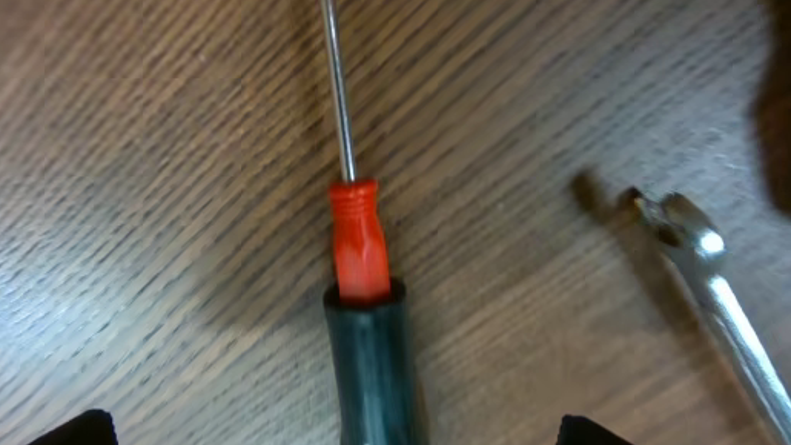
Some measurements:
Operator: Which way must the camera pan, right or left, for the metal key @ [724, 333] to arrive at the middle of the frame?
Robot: right
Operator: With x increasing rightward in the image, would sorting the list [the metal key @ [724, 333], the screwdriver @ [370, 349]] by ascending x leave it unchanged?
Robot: no
